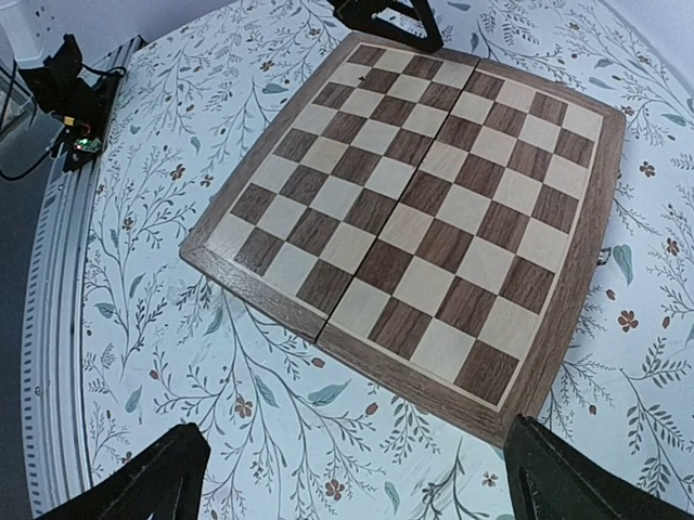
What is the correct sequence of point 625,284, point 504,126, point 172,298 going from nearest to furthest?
point 625,284 → point 504,126 → point 172,298

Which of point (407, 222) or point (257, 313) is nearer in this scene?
point (407, 222)

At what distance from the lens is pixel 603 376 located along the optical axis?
0.661 ft

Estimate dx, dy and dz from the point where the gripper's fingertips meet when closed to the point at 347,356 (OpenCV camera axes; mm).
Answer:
(-2, 9, 128)

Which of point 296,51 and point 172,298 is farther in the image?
point 296,51

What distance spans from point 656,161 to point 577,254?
0.155m

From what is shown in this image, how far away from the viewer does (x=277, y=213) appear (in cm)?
27.2

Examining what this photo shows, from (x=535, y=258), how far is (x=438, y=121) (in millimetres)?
131

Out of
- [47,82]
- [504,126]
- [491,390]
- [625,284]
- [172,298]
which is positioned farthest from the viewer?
[47,82]

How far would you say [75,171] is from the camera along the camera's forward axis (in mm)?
409

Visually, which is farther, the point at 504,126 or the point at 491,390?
the point at 504,126

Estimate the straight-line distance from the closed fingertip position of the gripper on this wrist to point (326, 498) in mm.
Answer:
163

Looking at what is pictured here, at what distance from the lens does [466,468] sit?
202mm

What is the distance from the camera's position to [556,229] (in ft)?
0.728

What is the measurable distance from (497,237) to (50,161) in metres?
0.628

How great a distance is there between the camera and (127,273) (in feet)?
1.043

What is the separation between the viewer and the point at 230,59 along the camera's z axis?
1.355 ft

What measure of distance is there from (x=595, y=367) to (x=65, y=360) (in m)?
0.476

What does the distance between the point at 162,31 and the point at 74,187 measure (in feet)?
1.206

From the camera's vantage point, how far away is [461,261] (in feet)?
0.751

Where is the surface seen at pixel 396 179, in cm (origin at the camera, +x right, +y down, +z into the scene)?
(3.4, -5.6, 26.1)

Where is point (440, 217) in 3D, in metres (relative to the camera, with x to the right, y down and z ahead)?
(0.062, -0.027, 0.243)

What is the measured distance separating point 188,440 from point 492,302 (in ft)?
0.607

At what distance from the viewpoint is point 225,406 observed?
0.822 ft

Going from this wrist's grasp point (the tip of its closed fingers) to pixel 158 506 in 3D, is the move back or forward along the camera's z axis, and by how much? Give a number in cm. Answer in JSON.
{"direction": "back", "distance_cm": 2.2}

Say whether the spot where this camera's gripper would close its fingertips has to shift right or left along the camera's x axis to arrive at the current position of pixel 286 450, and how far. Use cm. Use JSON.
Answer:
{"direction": "left", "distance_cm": 4.4}

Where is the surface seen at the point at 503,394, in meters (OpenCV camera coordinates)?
(0.091, 0.080, 0.193)
